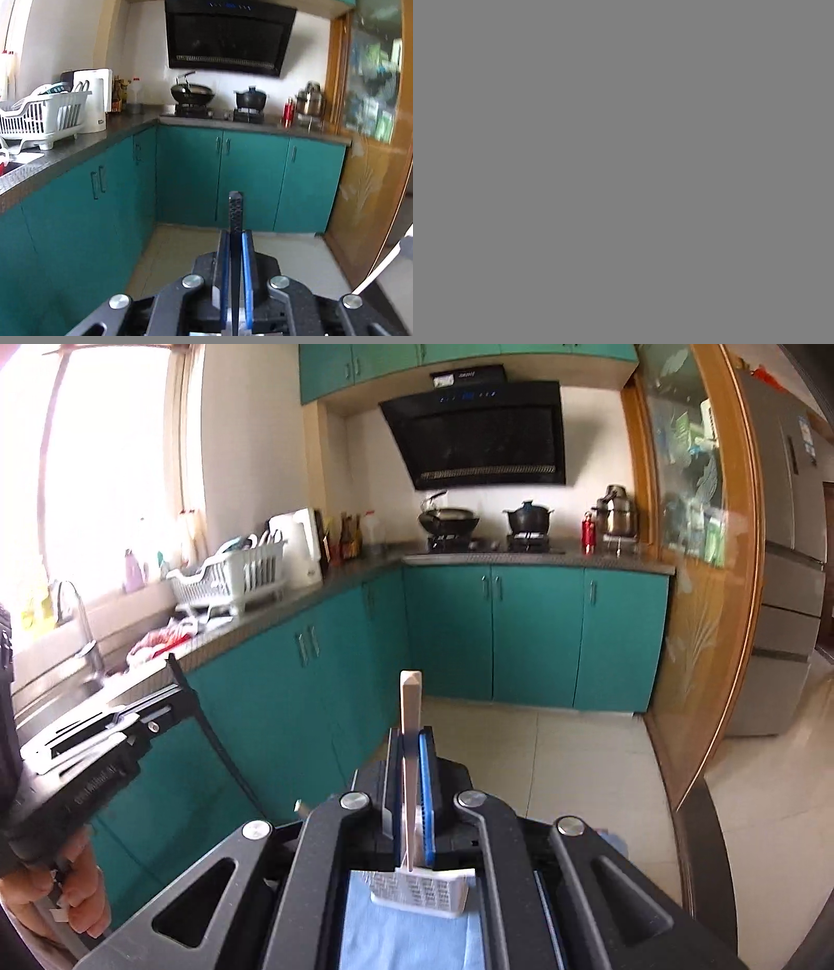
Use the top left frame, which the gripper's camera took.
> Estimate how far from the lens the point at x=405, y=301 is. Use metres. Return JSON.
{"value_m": 0.889}
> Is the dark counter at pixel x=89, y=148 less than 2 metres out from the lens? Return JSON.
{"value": true}
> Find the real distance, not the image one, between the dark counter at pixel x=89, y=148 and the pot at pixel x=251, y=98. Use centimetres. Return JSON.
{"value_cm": 119.2}
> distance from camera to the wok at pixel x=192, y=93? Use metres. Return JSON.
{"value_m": 1.511}
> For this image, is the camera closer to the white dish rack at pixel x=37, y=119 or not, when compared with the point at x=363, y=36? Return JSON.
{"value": true}
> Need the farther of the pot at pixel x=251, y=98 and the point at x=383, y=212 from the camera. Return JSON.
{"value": "pot at pixel x=251, y=98"}
